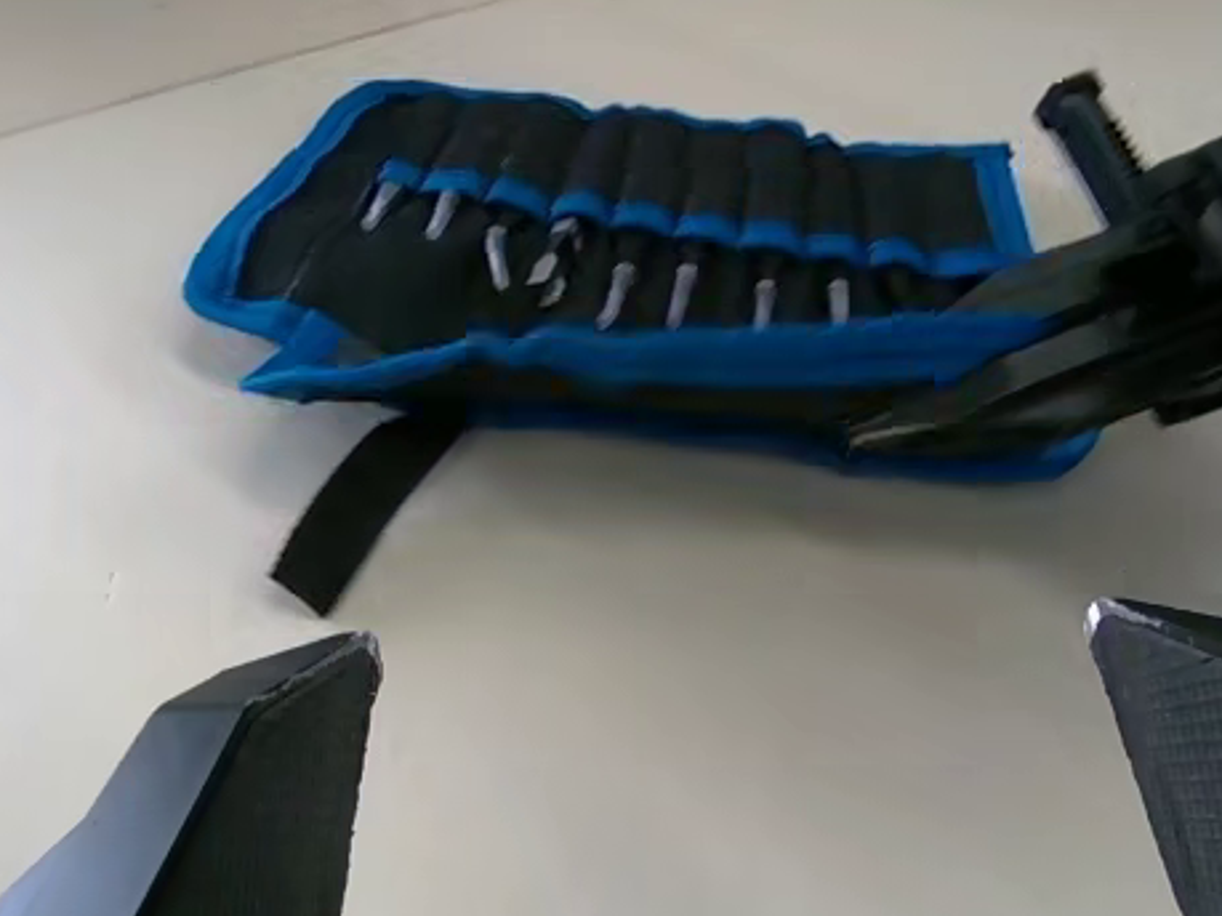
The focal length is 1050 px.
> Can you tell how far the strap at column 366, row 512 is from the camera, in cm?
20.5
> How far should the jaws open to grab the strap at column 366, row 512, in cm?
1.5
